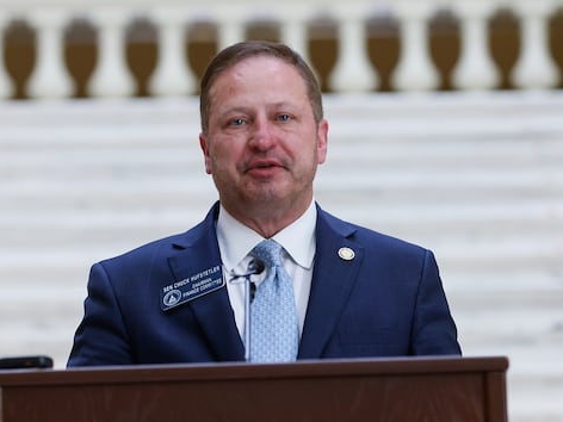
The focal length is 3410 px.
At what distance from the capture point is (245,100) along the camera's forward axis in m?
6.39

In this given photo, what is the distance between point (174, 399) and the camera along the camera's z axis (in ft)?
16.7

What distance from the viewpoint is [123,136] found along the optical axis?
1427 centimetres

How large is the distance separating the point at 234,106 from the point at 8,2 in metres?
9.68

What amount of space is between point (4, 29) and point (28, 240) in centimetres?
367

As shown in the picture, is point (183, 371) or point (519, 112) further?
point (519, 112)

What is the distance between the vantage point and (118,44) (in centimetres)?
1609

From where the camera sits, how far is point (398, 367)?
16.7ft

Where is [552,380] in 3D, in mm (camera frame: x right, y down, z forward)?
(898, 562, 11303)

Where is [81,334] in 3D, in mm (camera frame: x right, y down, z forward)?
(-373, 231, 6377)

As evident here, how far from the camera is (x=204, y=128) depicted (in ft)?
21.8

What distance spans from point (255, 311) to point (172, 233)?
6493mm

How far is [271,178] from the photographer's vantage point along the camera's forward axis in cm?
634

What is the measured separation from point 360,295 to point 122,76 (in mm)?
9587

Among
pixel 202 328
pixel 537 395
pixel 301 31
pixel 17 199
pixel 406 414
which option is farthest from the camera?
pixel 301 31

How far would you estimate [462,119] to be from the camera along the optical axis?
47.4 feet

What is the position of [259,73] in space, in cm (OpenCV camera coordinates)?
(-4, -26, 644)

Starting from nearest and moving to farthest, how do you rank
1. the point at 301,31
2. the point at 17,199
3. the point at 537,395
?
1. the point at 537,395
2. the point at 17,199
3. the point at 301,31

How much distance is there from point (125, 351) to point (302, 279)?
0.38 metres

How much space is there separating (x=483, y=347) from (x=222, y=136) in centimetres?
509

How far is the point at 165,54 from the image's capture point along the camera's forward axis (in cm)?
1603

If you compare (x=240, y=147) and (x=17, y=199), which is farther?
(x=17, y=199)

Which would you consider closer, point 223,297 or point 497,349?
point 223,297
